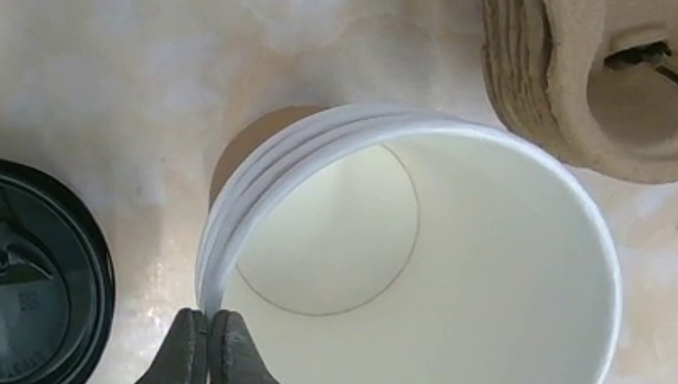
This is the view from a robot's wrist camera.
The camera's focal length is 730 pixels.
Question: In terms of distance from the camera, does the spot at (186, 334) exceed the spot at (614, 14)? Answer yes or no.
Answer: No.

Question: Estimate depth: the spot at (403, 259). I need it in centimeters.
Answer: That's 22.5 cm.

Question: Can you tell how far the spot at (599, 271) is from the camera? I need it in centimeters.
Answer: I'd estimate 17.0 cm.

